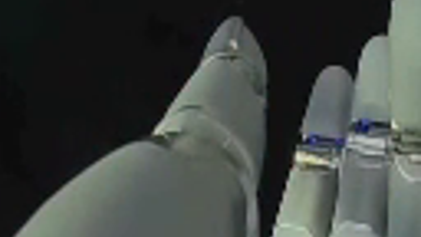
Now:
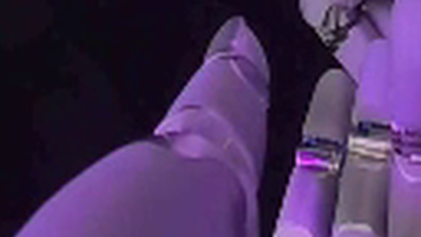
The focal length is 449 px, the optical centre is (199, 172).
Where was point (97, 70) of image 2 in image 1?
[118, 71]
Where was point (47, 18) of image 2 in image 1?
[68, 19]
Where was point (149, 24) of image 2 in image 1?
[170, 24]
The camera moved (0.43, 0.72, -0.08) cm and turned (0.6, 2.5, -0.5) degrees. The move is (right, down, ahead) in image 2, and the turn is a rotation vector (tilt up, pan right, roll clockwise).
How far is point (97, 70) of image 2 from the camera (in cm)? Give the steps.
In image 1: (118, 71)
Lens distortion: too large to triangulate
Estimated depth: about 68.3 cm
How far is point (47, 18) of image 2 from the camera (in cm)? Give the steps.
In image 1: (68, 19)
Lens distortion: too large to triangulate
Estimated depth: about 70.1 cm
